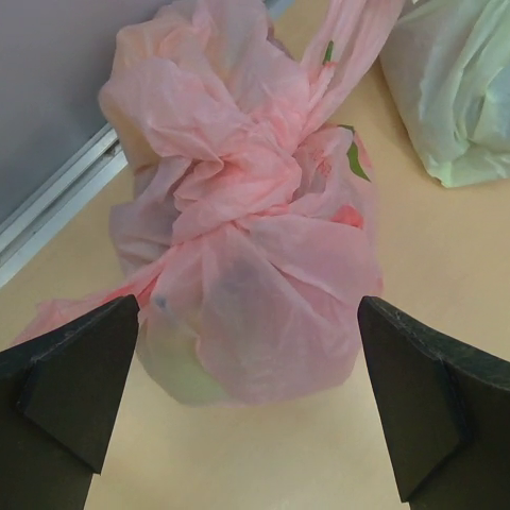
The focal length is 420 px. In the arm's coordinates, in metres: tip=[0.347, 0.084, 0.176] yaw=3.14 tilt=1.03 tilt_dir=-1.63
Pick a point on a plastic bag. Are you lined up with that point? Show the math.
Plastic bag: pixel (493, 80)
Going straight down, the gripper lands at: (242, 309)
Gap right in the image ≈ 0.165 m
Gap up in the image ≈ 0.148 m
Image right, in the arm's axes = (cos(yaw), sin(yaw)) = (cos(3.14), sin(3.14)) = (-1.000, 0.002)
Image up, in the arm's axes = (-sin(yaw), cos(yaw)) = (-0.002, -1.000)
Move = gap right · image right + gap up · image up = 0.165 · (-1.000, 0.002) + 0.148 · (-0.002, -1.000) = (-0.165, -0.148) m
New position = tip + move = (0.347, 0.084) + (-0.165, -0.148) = (0.182, -0.064) m
Length of the move = √((-0.165)² + (-0.148)²) = 0.222 m
Lined up (within 0.02 m)? 0.222 ≥ 0.02, so no
